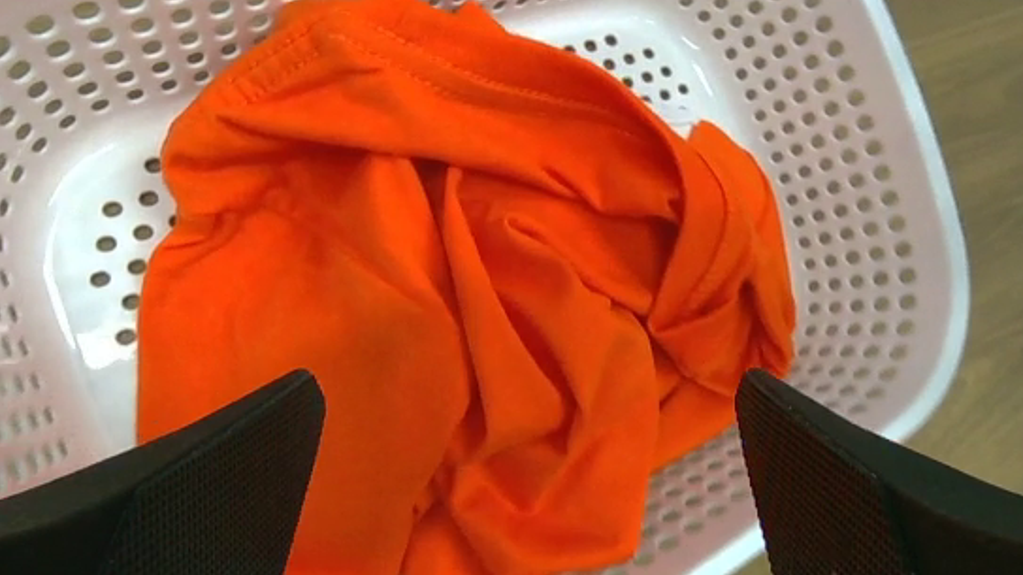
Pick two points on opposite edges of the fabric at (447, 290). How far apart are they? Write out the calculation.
Actual size ≈ 24.4 cm
Edge pixels: (140, 380), (772, 197)
Size in pixels = sqrt((772 - 140)^2 + (380 - 197)^2) = 658 px
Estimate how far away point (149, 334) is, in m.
0.23
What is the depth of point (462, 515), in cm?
24.2
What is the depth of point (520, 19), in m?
0.31
